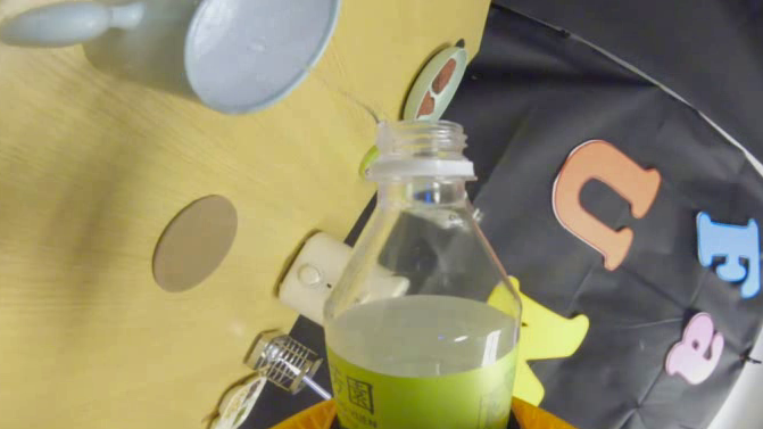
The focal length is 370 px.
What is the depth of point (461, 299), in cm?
10.1
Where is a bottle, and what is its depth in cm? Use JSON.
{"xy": [422, 335], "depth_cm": 9.6}
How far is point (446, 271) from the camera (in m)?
0.103
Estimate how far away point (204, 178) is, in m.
0.288
